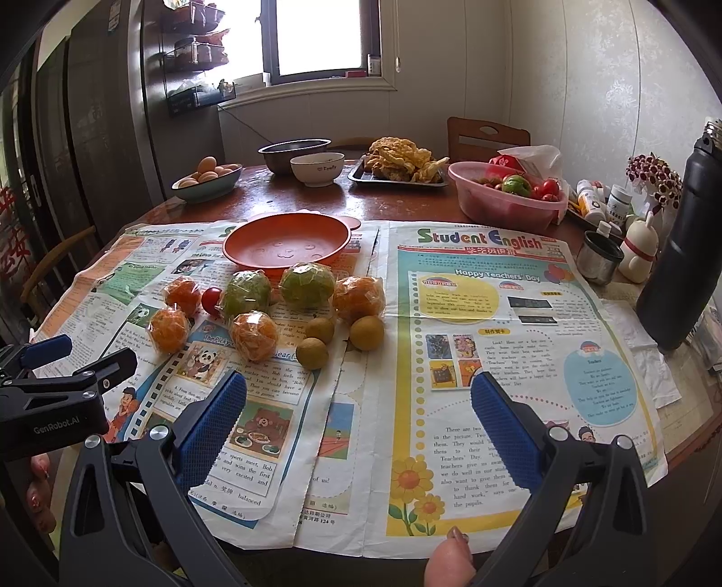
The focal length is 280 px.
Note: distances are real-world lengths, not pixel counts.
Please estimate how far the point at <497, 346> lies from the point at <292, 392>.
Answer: ~17.1 centimeters.
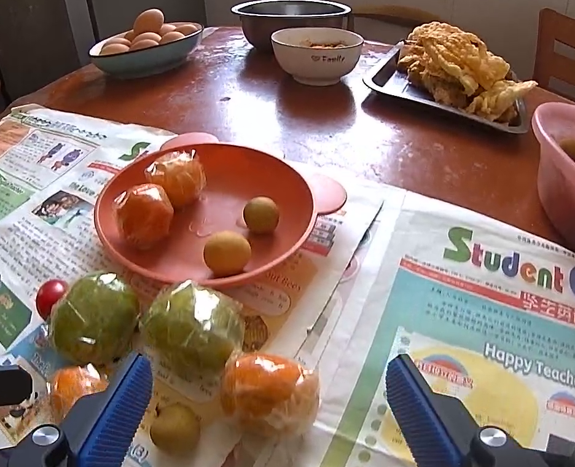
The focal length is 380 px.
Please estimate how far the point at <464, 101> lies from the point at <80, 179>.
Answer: ~42.3 centimeters.
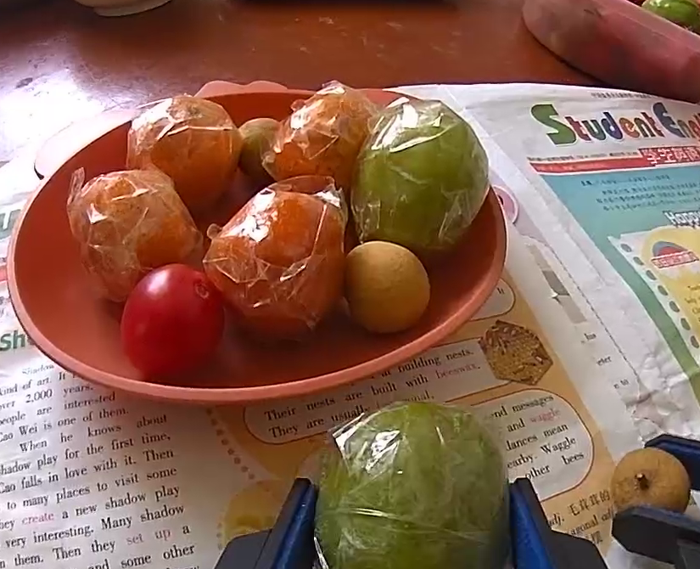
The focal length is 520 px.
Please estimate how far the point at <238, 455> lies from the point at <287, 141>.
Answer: ~9.6 centimeters.
